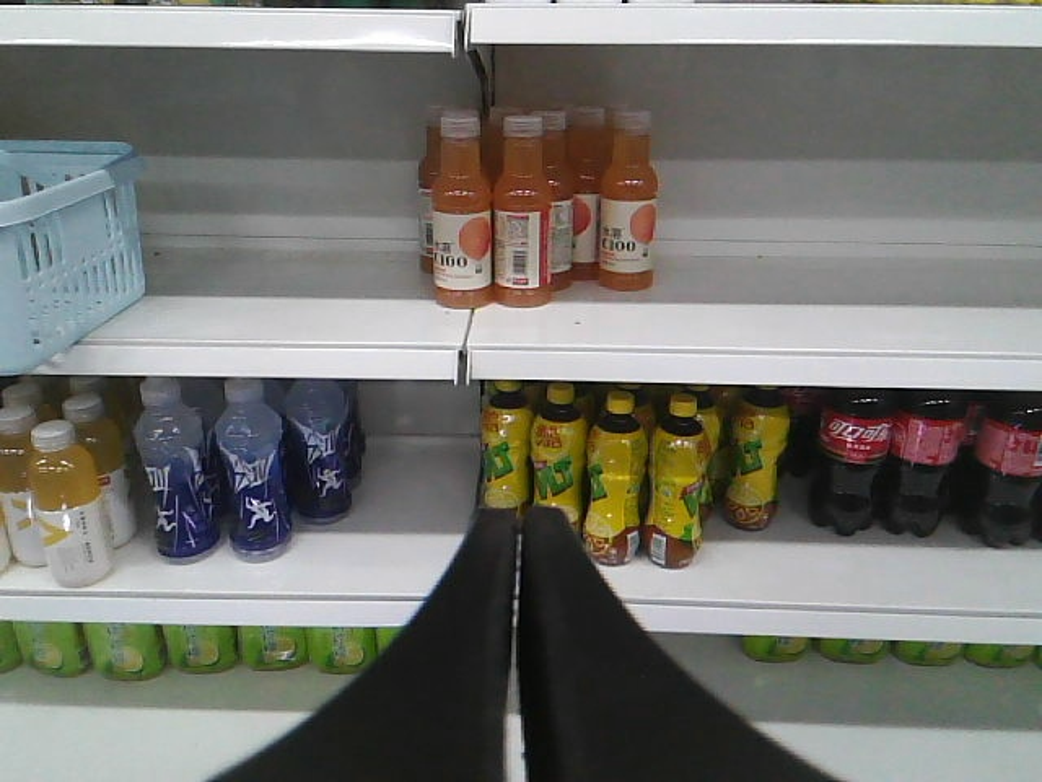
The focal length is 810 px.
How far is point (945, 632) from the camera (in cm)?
88.4
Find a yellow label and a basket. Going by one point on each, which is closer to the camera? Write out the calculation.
Yellow label: pixel (559, 440), depth ≈ 92.3 cm
Basket: pixel (70, 240), depth ≈ 74.0 cm
Compare the depths: 74.0 < 92.3
Answer: basket
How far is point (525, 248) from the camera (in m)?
0.864
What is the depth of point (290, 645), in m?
1.139
